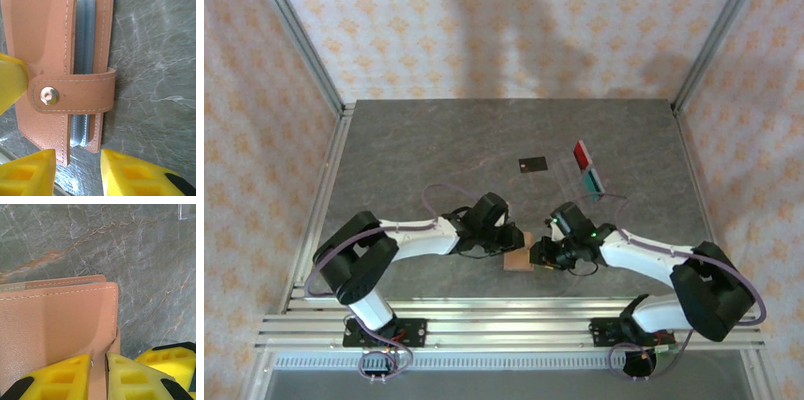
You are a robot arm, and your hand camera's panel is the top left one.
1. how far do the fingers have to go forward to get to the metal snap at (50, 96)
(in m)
0.005 metres ahead.
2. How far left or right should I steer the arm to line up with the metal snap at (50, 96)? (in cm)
It comes to 1.5 centimetres to the left.
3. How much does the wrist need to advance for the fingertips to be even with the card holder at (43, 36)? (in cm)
Roughly 2.5 centimetres ahead of the tips.
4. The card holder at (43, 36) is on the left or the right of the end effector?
Left, that's it.
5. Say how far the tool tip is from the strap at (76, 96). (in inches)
I'd put it at 1.5 inches.
